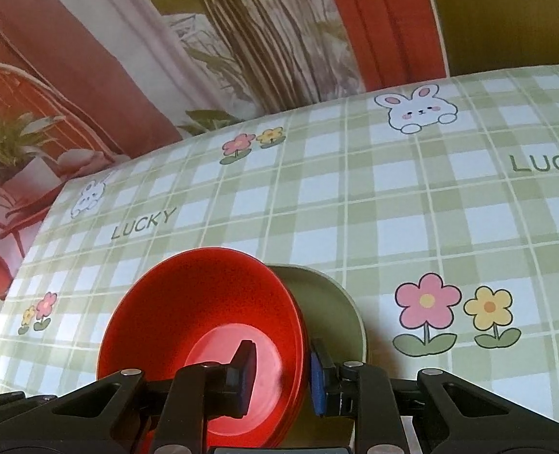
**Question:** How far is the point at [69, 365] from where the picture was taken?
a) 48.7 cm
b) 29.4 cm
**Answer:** b

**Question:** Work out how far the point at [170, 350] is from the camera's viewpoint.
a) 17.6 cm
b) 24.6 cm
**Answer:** a

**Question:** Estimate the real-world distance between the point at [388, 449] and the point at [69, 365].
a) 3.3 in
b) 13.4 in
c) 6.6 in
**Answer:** b

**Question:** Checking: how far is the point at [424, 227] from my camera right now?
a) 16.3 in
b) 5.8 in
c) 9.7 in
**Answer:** c

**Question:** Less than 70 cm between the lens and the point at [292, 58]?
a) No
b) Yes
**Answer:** b

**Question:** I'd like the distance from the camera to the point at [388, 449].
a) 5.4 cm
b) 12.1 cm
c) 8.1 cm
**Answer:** a

